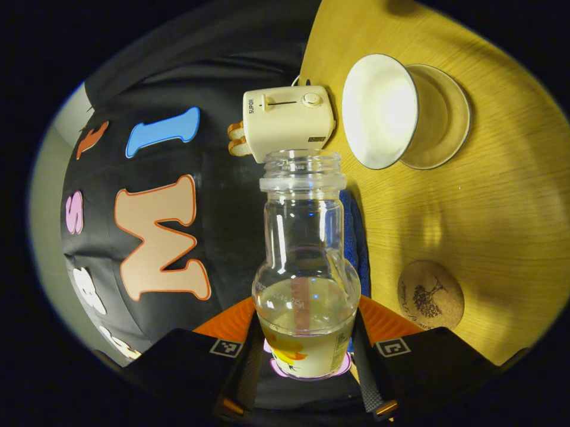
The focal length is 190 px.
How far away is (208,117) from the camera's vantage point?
1.592 ft

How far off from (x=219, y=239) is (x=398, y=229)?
41.0cm

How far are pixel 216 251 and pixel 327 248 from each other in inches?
16.74

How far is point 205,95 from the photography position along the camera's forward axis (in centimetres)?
48.1

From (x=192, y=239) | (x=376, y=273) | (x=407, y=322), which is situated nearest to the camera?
(x=407, y=322)

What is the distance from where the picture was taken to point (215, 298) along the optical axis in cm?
42.3

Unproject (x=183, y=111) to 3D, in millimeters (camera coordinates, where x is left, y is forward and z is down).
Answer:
(348, 479, -377)

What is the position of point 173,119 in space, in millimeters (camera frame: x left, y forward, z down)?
(380, 477, -348)

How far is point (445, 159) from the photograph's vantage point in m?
0.09

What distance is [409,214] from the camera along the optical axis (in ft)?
0.48

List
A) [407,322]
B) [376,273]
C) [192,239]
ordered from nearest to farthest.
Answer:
[407,322] < [376,273] < [192,239]

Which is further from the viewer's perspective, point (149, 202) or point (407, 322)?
point (149, 202)

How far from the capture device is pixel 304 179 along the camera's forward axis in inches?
3.01

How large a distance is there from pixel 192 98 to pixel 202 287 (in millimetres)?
663

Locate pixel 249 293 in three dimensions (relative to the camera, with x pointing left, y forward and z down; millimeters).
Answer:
(97, 443, 230)

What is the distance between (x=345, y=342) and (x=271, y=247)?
3.17 inches

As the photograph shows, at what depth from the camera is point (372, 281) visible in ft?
0.75

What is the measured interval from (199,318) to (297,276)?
496 millimetres

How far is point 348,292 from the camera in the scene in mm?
85

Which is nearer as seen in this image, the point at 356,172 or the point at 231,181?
the point at 356,172

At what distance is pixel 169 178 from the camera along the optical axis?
469mm

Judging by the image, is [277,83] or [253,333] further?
[277,83]

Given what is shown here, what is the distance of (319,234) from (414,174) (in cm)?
12.0
